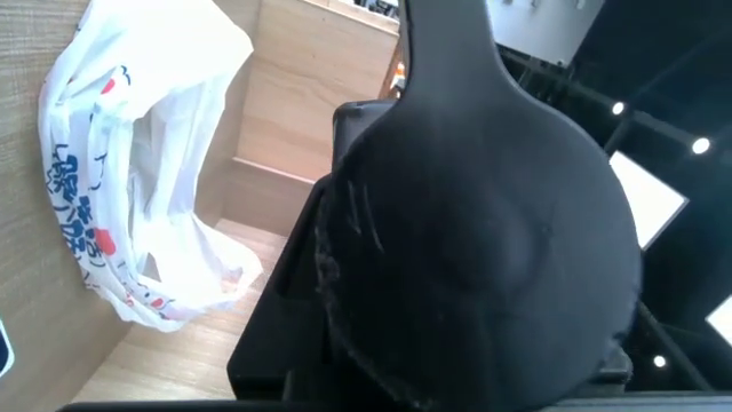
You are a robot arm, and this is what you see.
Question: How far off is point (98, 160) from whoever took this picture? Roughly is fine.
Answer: approximately 28 cm

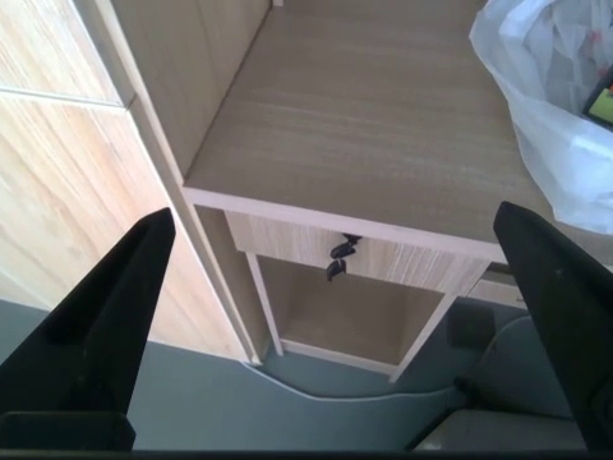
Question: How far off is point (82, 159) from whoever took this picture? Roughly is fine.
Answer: approximately 38 cm

